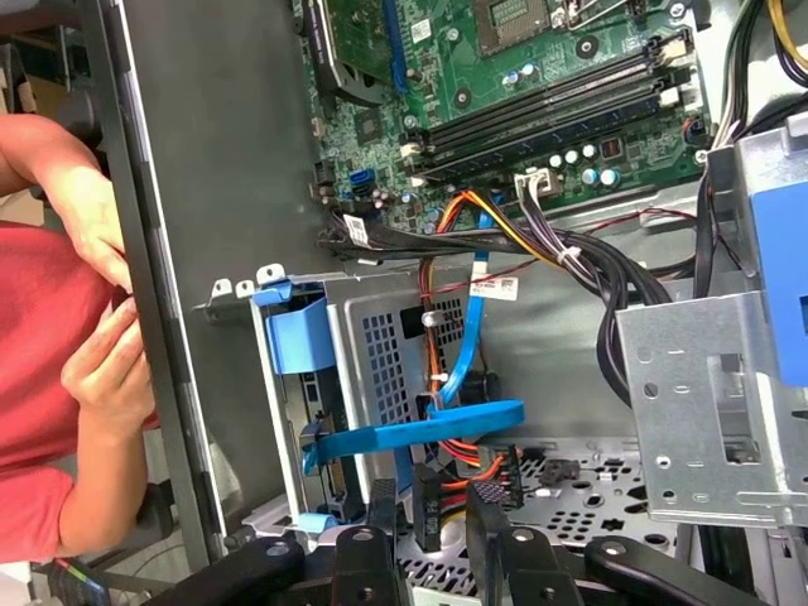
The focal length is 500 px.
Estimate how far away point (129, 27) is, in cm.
23.9
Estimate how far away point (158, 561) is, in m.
1.09
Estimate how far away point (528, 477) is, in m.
0.29
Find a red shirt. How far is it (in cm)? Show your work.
Pixel: (54, 299)
Endpoints: (56, 234), (56, 547)
Size in the image = 547 - 234 = 313 px
Actual size ~ 41.1 cm
Distance = focal length * actual size / size in the image = 500 * 41.1 / 313 = 65.7 cm
